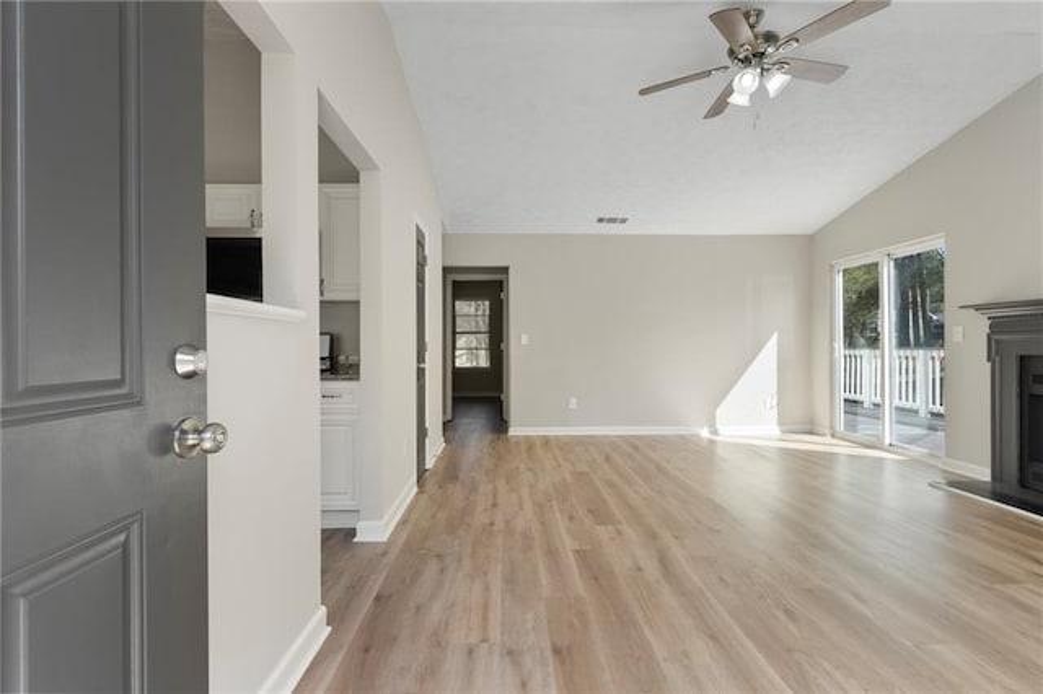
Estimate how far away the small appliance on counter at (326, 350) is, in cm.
343.6
